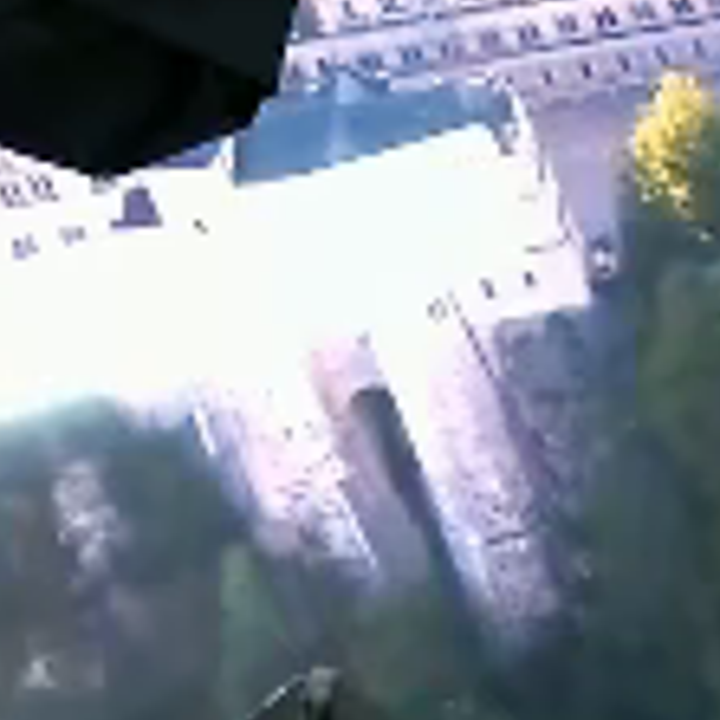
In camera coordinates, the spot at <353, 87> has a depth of 57.5 cm.
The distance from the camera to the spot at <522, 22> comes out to 60.0 cm.
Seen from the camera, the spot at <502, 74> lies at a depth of 59.2 cm.
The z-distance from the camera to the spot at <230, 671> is 50.2 cm.
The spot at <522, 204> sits 57.7 cm from the camera.
